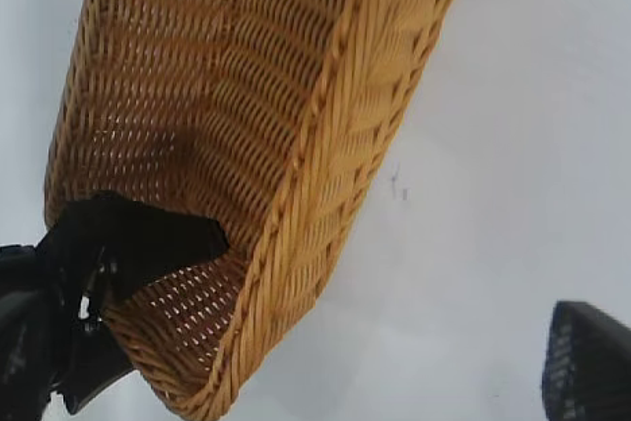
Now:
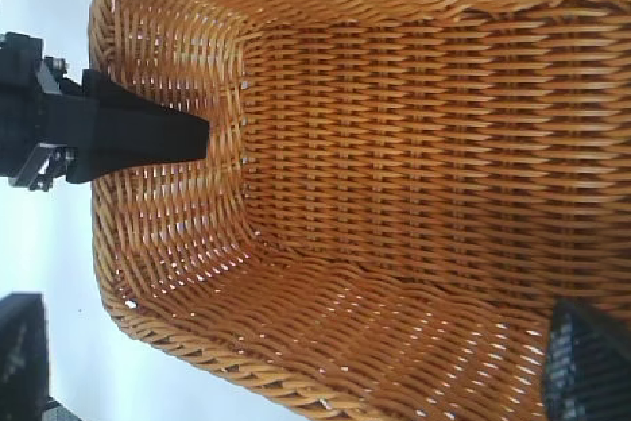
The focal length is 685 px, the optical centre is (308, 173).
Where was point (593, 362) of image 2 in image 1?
on the gripper
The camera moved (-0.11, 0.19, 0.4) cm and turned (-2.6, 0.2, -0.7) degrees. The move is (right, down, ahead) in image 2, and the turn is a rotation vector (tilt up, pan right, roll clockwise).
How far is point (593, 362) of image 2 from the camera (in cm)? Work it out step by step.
Match in image 1: it moves with the camera, so can't triangulate
Depth by eye: about 10.6 cm
